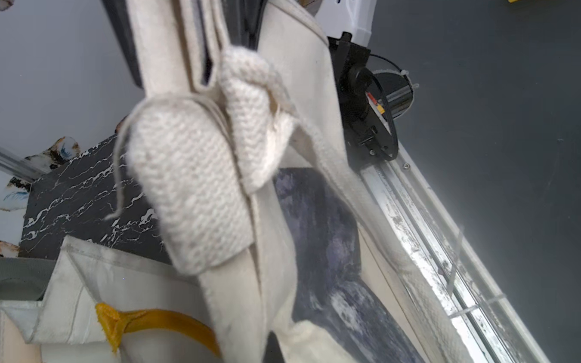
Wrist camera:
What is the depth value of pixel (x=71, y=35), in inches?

It's about 20.4 in away.

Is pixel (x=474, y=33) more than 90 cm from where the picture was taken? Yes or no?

No.

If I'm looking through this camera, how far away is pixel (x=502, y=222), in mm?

Somewhere near 374 mm.

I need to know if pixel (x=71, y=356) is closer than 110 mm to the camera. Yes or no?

No.

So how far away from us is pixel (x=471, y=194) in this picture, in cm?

I'd estimate 39.6 cm.

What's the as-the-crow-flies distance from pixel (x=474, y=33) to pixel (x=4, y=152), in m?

The distance is about 1.015 m.

